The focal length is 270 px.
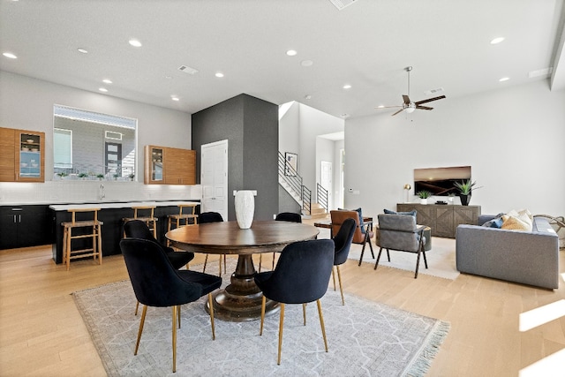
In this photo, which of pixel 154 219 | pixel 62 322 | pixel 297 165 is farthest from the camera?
pixel 297 165

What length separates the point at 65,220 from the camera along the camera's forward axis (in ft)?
13.8

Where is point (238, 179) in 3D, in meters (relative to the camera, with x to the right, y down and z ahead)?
(-0.98, -0.20, 6.00)

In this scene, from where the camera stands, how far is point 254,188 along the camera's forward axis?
613 cm

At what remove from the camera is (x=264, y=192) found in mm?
6355

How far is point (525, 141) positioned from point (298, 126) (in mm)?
7529

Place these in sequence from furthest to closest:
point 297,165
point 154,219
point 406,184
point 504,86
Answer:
point 297,165
point 406,184
point 504,86
point 154,219

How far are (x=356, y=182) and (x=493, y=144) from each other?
3515 millimetres

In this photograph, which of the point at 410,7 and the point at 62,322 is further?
the point at 410,7

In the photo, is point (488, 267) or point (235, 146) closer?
point (488, 267)

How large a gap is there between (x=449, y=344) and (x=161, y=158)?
670 cm

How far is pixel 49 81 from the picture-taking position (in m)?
5.40

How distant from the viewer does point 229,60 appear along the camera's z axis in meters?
4.43

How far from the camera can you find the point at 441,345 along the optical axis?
2035 millimetres

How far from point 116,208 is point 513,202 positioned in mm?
8029

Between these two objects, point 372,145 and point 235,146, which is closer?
point 235,146

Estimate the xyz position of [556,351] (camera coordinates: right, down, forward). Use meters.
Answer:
(2.02, 1.20, 1.97)

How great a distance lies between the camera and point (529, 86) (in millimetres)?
5656

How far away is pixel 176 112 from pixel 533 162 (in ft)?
27.9

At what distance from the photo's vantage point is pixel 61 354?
1.92m

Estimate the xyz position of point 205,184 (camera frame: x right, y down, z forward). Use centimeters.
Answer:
(-203, -12, 704)

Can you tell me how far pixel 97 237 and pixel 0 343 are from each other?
254 cm

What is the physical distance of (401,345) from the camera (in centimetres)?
201
